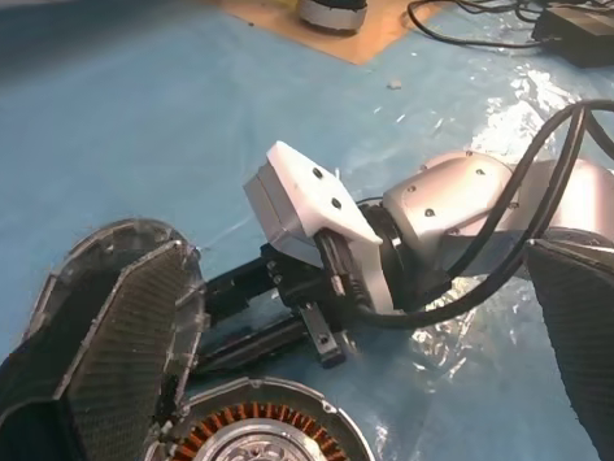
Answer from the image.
The photo places pixel column 187, row 99 at a depth of 0.489 m.
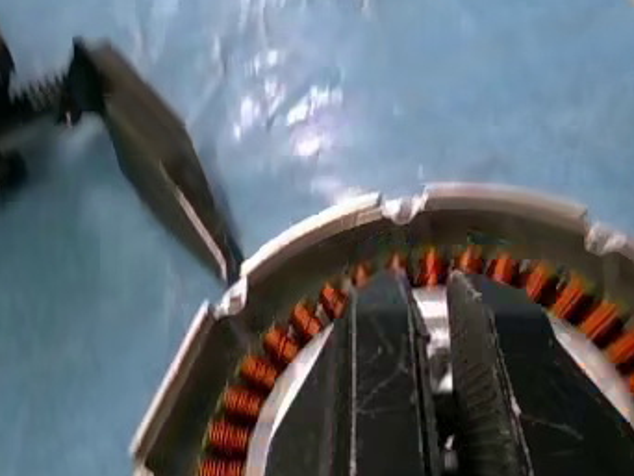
The photo places pixel column 254, row 471 at a depth of 0.120 m.
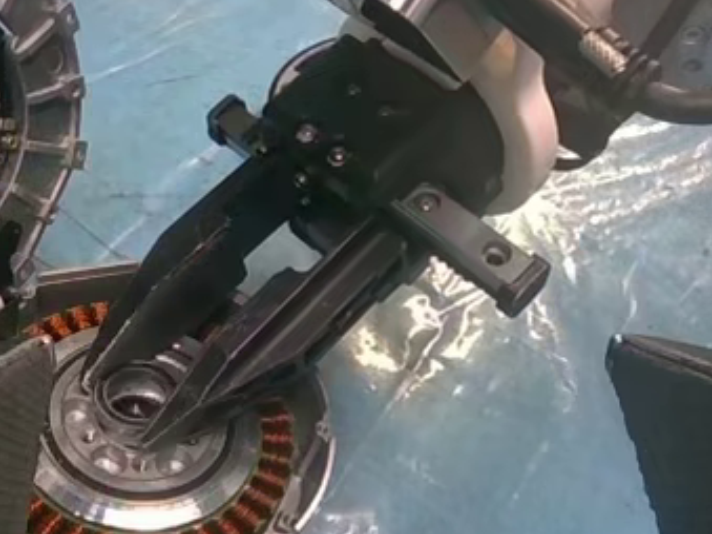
The photo places pixel column 236, row 135 at a depth of 0.219 m.
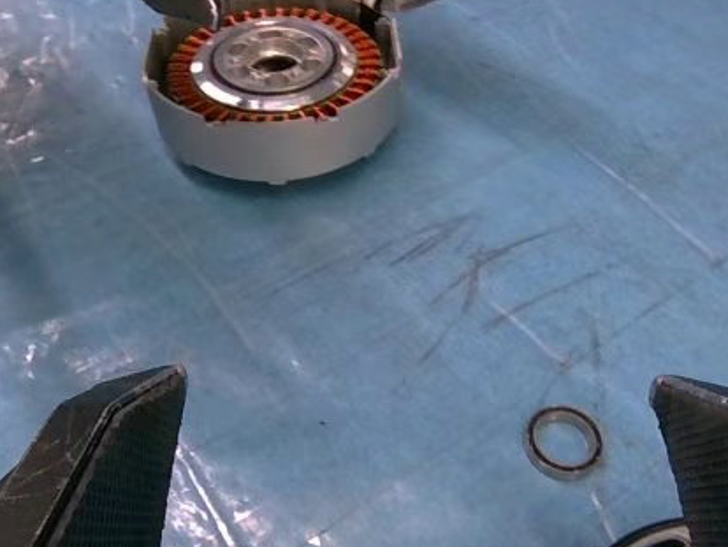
The photo places pixel column 199, row 247 at a depth of 0.234 m.
